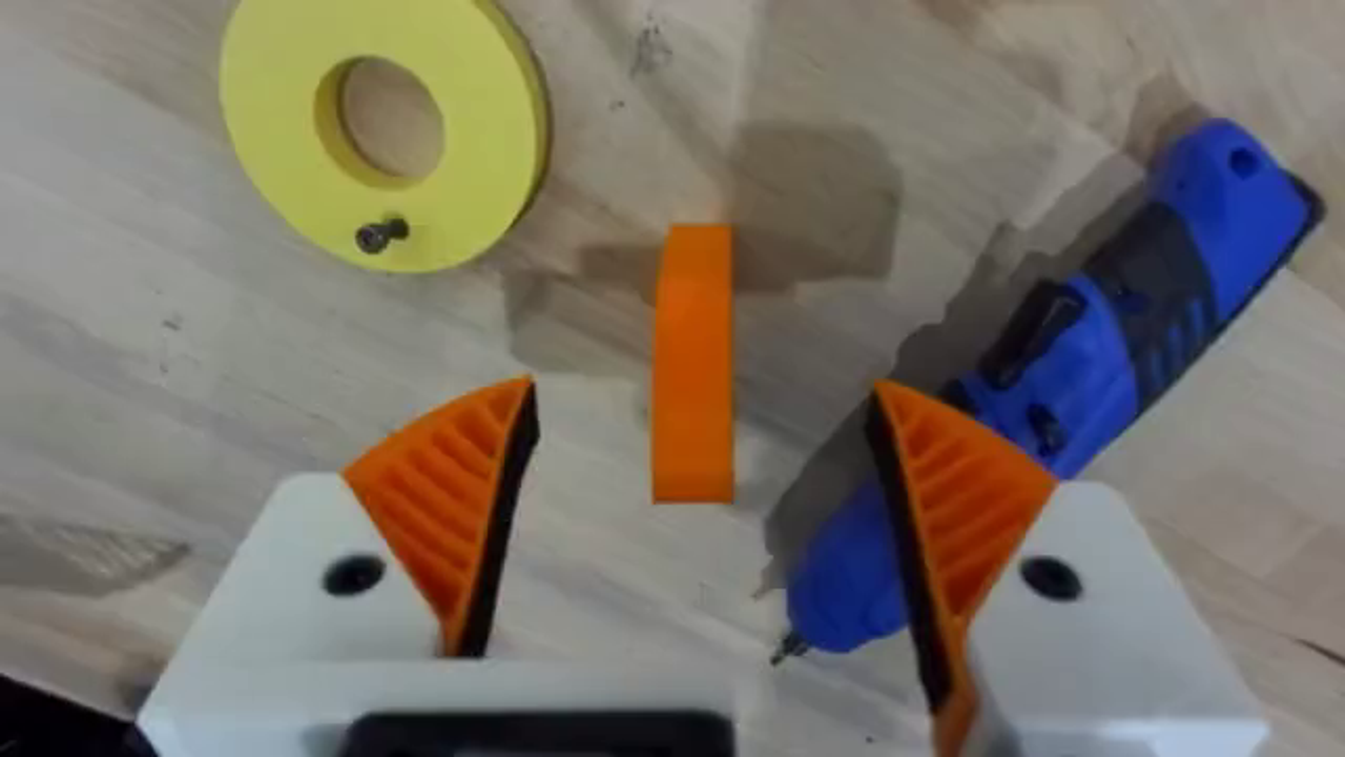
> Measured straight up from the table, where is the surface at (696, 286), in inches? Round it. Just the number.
2
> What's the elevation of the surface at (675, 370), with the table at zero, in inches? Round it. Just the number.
3
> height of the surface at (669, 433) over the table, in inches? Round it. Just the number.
3
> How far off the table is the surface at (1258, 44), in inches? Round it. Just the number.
0
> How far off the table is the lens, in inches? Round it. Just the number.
9
